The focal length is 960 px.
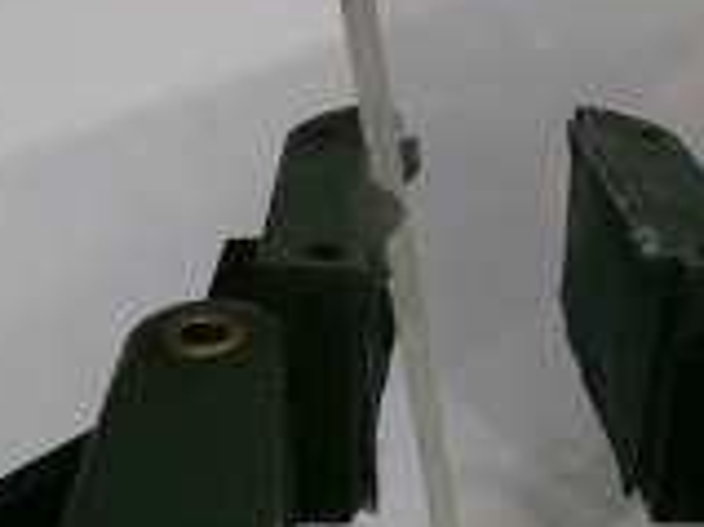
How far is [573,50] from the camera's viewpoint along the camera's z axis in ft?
0.377

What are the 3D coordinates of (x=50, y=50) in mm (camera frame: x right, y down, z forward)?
(-96, -69, 311)

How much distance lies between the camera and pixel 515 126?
0.357ft

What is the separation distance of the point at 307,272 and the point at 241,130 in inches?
9.46

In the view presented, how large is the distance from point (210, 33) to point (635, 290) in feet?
0.889

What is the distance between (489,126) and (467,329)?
23mm

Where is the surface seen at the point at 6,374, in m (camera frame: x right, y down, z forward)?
(-0.088, 0.028, 0.254)

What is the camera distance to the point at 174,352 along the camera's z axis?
2.89 inches

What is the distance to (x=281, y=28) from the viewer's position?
345 mm

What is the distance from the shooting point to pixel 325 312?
3.25 inches

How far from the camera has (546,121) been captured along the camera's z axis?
113 millimetres

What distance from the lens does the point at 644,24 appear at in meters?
0.125

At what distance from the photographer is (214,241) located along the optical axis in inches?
11.44

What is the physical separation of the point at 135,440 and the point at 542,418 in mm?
66

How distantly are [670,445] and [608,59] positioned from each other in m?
0.056

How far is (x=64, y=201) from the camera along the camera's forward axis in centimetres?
28.4

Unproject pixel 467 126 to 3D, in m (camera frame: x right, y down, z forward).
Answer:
(0.013, -0.015, 0.103)

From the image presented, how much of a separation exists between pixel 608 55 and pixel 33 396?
18.5 centimetres
